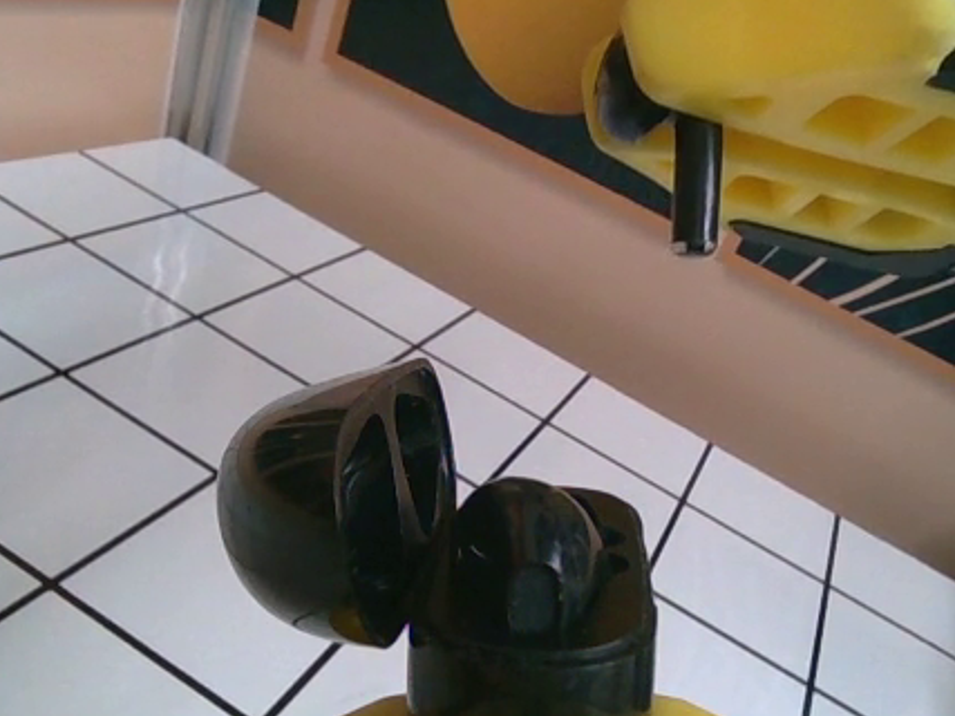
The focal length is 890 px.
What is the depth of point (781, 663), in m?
0.462
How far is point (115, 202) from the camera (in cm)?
59.9
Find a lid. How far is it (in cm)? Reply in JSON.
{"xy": [336, 482], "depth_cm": 6.7}
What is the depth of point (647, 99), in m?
0.119
